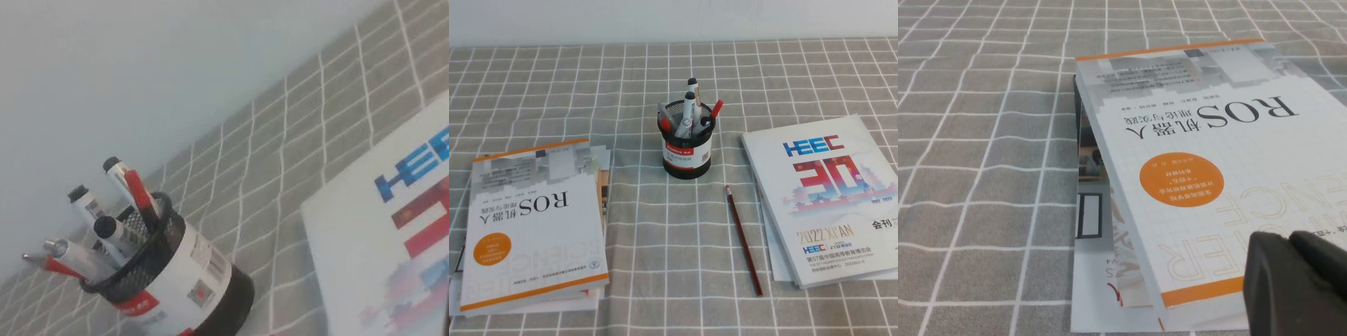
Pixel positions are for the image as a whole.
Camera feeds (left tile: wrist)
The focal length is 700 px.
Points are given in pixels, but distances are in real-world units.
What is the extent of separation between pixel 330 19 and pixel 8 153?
44.0 centimetres

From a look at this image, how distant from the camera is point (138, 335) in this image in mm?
621

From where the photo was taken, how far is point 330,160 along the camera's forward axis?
23.18 inches

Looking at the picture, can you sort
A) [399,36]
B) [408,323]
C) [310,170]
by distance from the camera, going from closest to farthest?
[408,323], [310,170], [399,36]

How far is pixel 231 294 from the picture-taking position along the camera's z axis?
511mm

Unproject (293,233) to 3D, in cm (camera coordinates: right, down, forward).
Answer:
(5.4, 5.1, 54.6)

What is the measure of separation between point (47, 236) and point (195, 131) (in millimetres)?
274

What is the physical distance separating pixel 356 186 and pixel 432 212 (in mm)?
84

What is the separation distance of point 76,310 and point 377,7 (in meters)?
0.46

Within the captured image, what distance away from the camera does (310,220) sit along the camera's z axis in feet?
1.67

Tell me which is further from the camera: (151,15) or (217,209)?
(151,15)

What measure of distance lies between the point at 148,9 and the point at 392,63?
0.959 ft

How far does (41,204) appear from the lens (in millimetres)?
951

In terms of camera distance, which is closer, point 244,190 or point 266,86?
point 244,190

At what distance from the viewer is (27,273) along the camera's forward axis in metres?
0.98

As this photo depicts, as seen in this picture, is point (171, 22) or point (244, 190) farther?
point (171, 22)

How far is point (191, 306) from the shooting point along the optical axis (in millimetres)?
497

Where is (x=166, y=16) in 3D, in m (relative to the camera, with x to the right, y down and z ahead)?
(-0.064, -0.170, 0.788)

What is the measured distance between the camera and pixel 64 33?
2.649ft

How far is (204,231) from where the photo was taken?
2.205 ft

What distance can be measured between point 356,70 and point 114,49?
291 millimetres

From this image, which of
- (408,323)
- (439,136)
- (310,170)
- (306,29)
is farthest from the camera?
(306,29)

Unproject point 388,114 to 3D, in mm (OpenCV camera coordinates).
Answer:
(135, -44, 573)
